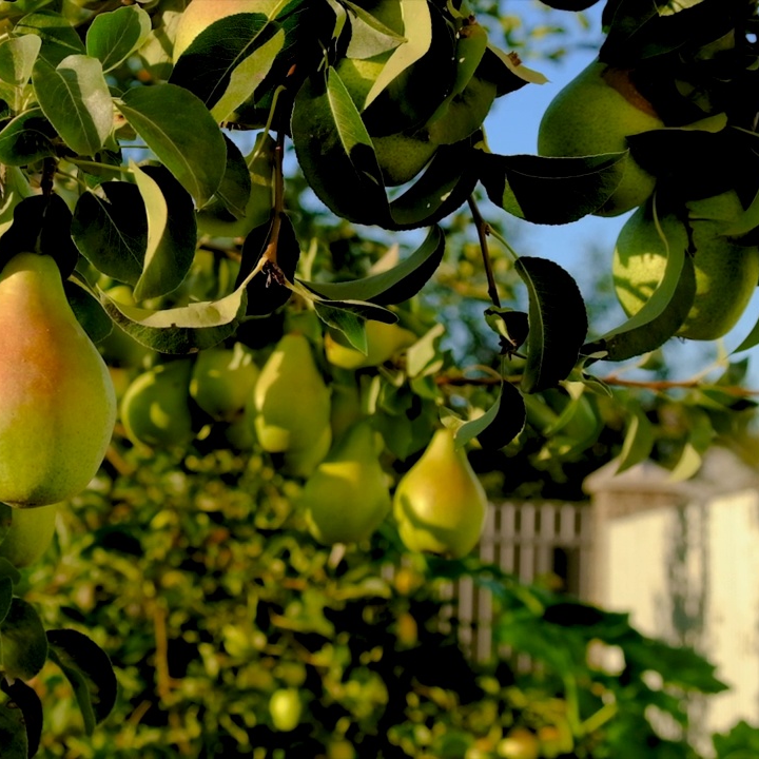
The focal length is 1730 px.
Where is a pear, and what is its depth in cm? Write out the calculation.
Position in the image: (30, 393)
Endpoints: (30, 255), (30, 504)
Span in pixels = 504 - 255 = 249 px
True span ≈ 10.0 cm
Depth = focal length · true span / span in pixels = 1730 · 10.0 / 249 = 69.5 cm
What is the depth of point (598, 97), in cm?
74.5
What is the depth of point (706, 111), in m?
0.744
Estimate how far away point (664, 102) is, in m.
0.744
